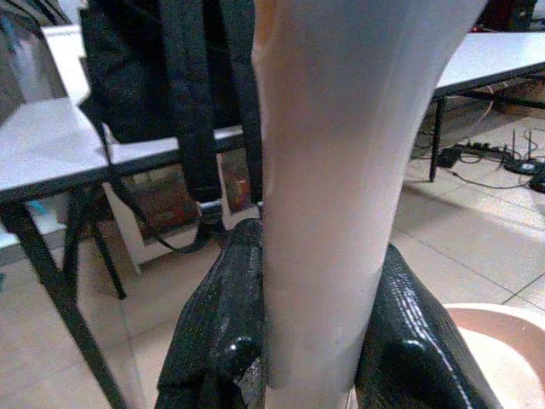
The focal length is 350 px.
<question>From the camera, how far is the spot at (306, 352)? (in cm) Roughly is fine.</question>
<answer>Close to 6 cm.</answer>
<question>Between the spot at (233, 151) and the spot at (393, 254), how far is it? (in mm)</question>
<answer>Just about 430 mm.</answer>
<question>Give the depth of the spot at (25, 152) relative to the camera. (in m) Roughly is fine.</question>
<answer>I'd estimate 0.52 m.</answer>
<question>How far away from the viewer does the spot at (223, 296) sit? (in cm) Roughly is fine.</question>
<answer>It's roughly 6 cm from the lens.</answer>
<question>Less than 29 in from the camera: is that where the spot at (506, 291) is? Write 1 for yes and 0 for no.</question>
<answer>0</answer>
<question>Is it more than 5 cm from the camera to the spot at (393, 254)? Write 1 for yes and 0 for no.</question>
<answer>1</answer>
